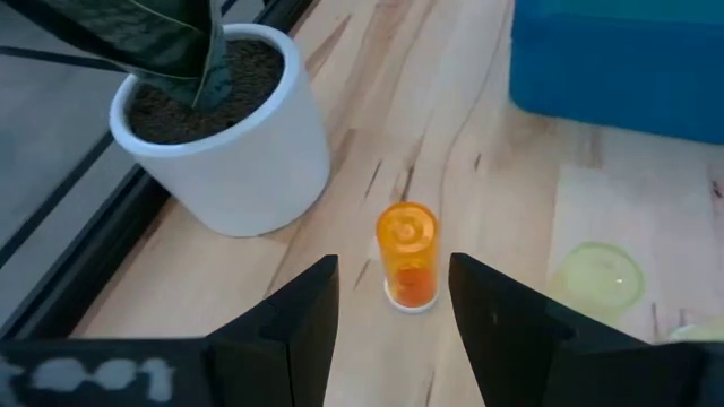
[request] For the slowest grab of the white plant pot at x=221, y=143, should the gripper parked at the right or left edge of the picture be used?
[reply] right
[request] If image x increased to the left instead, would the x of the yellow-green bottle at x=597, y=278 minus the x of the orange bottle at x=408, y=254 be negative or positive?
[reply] negative
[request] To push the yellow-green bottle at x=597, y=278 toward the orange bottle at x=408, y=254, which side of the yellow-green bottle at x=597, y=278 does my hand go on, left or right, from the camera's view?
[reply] right
